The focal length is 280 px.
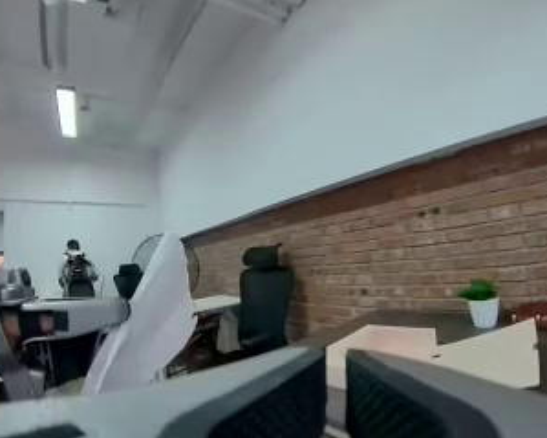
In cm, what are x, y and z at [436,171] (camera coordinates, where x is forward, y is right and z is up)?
(104.6, 69.4, 21.2)

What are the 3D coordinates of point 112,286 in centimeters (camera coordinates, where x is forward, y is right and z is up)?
(428.5, -260.0, -104.9)

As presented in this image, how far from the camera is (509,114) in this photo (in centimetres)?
67.9

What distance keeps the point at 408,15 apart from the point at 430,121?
0.56 m

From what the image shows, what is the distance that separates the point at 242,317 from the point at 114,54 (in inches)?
94.42

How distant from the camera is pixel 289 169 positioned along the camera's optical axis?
1709 mm

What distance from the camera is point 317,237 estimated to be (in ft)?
5.56

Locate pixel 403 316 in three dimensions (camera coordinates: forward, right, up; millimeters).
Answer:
(1084, 555, -436)

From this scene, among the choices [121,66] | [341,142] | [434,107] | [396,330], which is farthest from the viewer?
[121,66]

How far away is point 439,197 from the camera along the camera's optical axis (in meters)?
1.03

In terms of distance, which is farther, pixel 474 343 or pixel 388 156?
pixel 388 156

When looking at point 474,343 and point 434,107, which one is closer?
point 474,343

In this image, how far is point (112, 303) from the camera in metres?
0.27

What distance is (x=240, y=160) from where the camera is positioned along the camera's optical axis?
226.2 cm

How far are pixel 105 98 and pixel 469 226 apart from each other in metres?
4.04

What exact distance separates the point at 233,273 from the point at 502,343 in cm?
239.8

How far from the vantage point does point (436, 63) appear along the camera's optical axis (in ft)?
2.95

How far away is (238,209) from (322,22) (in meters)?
1.48

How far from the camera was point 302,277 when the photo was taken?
1.81 metres

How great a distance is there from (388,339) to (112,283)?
4.63 m

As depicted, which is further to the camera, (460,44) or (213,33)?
(213,33)

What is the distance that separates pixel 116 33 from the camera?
1.94 m

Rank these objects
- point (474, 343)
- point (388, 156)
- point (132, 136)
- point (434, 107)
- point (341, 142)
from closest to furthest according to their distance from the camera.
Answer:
point (474, 343) < point (434, 107) < point (388, 156) < point (341, 142) < point (132, 136)
